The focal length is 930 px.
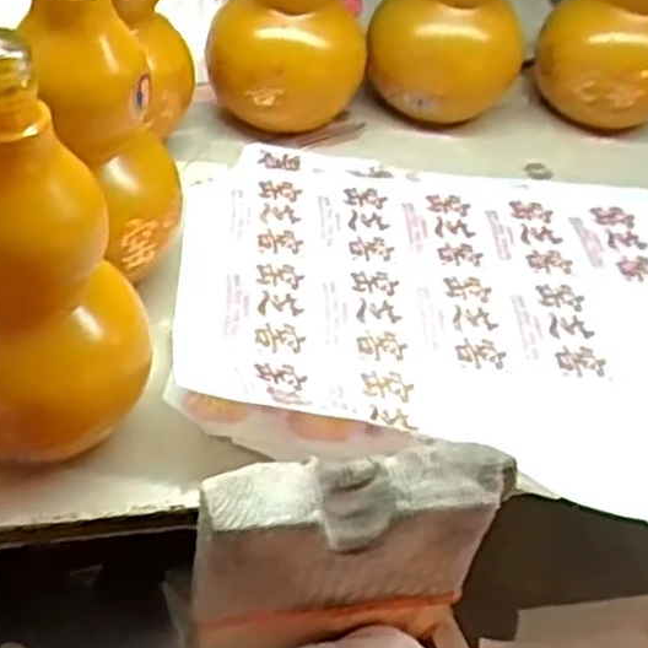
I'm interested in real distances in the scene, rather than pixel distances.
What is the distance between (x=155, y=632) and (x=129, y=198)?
0.769 feet

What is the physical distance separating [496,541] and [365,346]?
0.157 meters

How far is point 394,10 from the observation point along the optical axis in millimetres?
636

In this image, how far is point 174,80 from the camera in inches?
22.38

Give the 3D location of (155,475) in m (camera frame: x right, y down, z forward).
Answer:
(-0.075, 0.067, 0.406)

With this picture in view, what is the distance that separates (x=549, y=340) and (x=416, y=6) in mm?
247

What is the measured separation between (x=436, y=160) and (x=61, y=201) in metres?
0.339

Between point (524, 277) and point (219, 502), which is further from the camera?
point (524, 277)

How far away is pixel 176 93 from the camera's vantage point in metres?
0.569

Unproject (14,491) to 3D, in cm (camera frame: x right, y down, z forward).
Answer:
(-13.4, 7.2, 38.7)

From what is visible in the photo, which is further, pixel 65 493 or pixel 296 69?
pixel 296 69

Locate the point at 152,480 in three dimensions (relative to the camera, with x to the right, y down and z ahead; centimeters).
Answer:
(-7.6, 6.9, 40.4)

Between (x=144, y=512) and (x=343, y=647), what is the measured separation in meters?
0.119

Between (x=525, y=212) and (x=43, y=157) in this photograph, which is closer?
(x=43, y=157)

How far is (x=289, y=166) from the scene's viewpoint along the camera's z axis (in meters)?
0.604

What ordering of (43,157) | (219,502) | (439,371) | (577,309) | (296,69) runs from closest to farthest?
(43,157) < (219,502) < (439,371) < (577,309) < (296,69)

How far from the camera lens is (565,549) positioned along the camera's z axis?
0.574 m

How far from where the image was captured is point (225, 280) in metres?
0.511

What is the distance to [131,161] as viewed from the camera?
47.0cm

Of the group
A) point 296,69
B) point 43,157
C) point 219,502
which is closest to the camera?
point 43,157

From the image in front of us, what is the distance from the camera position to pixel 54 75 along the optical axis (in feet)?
1.368

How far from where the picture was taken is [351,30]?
606mm

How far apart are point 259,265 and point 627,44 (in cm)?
28.9
